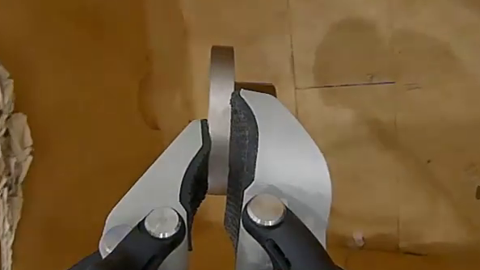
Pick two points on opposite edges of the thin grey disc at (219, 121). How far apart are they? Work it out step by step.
Physical span: about 4.8 cm
Edges: (217, 194), (223, 46)
Span in the image = sqrt((223 - 217)^2 + (194 - 46)^2) = 148 px
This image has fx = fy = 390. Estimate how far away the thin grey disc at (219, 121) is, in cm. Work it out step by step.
Distance from the camera = focal length * physical span / span in the image = 390 * 4.8 / 148 = 12.6 cm
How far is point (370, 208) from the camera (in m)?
0.250
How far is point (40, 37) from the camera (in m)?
0.223
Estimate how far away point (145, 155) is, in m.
0.302
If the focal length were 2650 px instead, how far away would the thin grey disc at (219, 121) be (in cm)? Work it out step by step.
Distance from the camera = focal length * physical span / span in the image = 2650 * 4.8 / 148 = 85.9 cm
